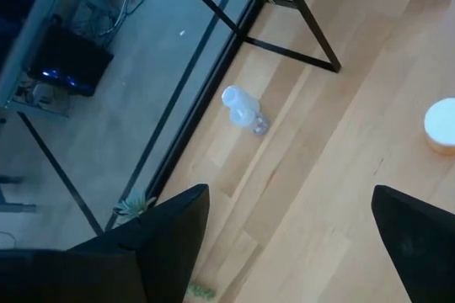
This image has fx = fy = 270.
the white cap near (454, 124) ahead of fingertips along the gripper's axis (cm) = 14.6
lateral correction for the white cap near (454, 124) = right
